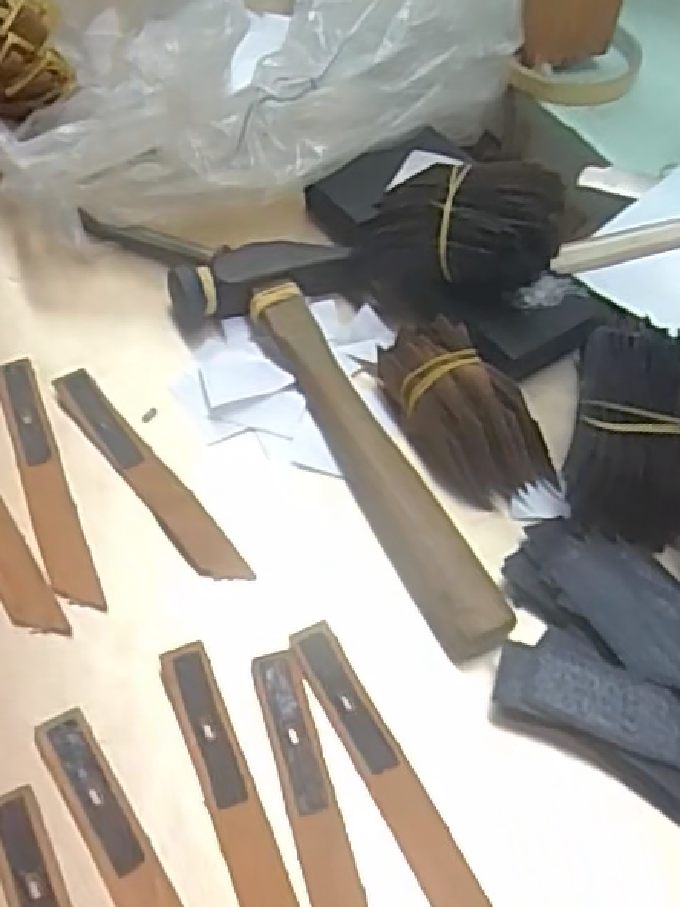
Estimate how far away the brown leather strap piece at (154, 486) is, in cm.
37.7
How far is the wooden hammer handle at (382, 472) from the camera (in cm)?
37.9
